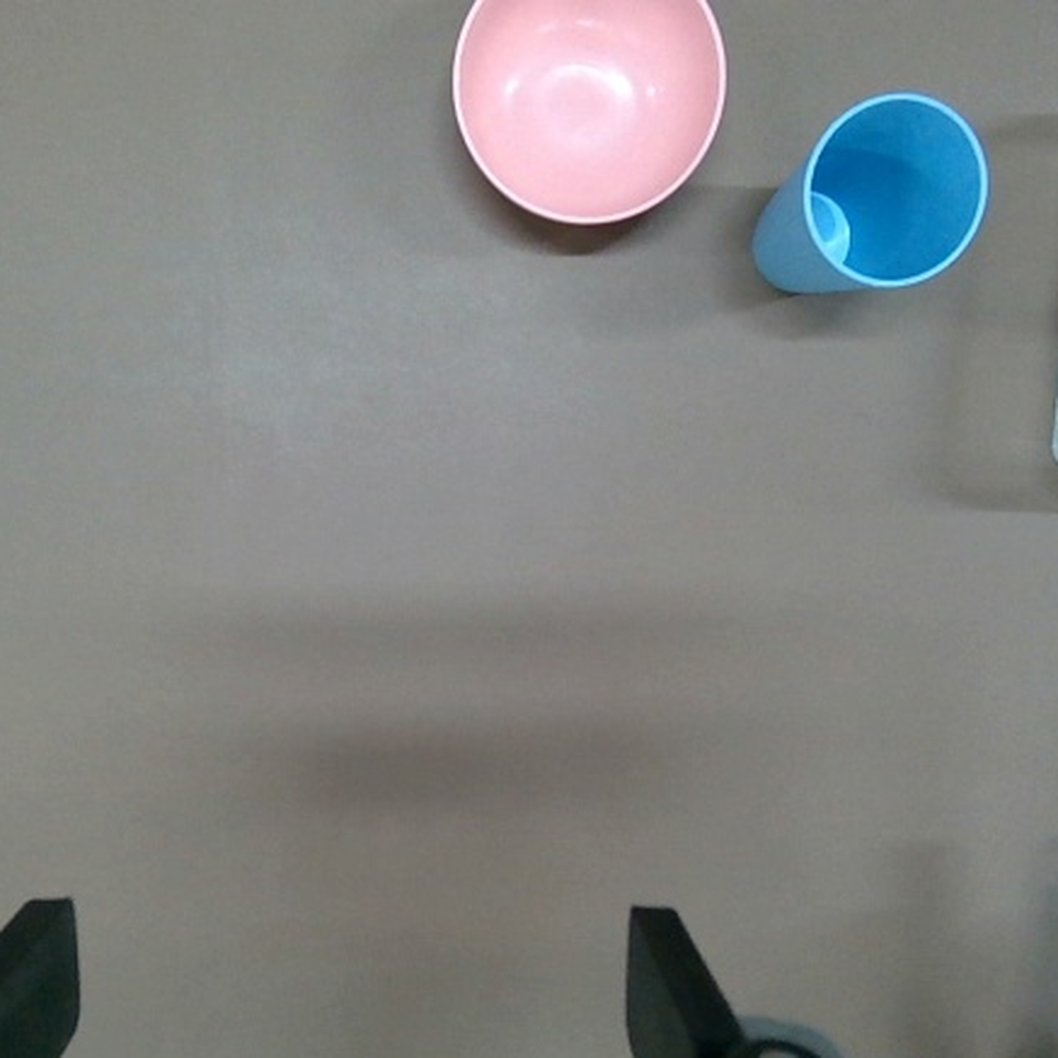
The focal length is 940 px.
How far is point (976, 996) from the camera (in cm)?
58.9
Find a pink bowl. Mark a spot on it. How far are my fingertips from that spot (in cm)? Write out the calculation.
Where the fingertips would meet: at (360, 926), depth ≈ 16.4 cm
Pink bowl: at (587, 98), depth ≈ 49.7 cm
Ahead = object depth - fingertip depth = 49.7 - 16.4 = 33.3 cm
Right of the fingertips ≈ 9.9 cm
Down from the fingertips ≈ -32.0 cm
Total distance = sqrt(ahead^2 + right^2 + down^2) = sqrt(33.3^2 + 9.9^2 + (-32.0)^2) = 47.2 cm
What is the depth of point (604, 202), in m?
0.491
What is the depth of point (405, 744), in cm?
56.3
